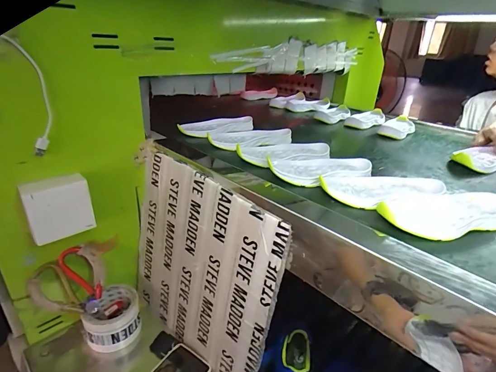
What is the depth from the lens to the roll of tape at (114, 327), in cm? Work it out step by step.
Opposite edges: (110, 285), (110, 352)
Physical size parallel to the image plane ~ 12.7 cm
Apparent size = 352 - 285 = 67 px
Focal length ~ 300 px
Distance = focal length * physical size / apparent size = 300 * 12.7 / 67 = 56.9 cm
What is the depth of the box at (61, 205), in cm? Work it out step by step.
Opposite edges: (26, 216), (91, 198)
Physical size parallel to the image plane ~ 10.4 cm
Apparent size = sqrt((91 - 26)**2 + (216 - 198)**2) = 67 px
Distance = focal length * physical size / apparent size = 300 * 10.4 / 67 = 46.6 cm
